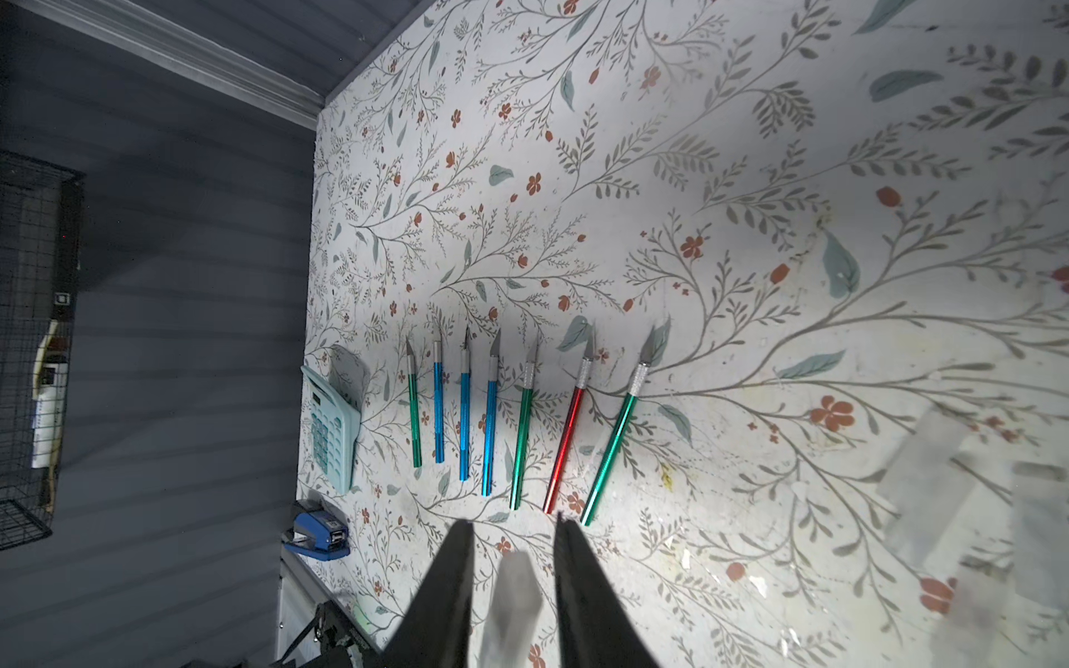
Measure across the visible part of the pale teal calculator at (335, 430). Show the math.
Actual size ≈ 14.0 cm
Opposite edges: (330, 385), (344, 493)
Size in the image = √((344 - 330)² + (493 - 385)²) = 109 px
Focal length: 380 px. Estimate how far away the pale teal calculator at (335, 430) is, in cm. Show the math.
Distance = focal length × actual size / size in the image = 380 × 14.0 / 109 = 48.8 cm
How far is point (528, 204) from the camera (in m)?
0.317
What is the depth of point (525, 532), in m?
0.301
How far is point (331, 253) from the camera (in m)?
0.589
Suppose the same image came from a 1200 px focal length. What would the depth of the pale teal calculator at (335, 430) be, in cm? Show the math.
Distance = focal length × actual size / size in the image = 1200 × 14.0 / 109 = 154.1 cm
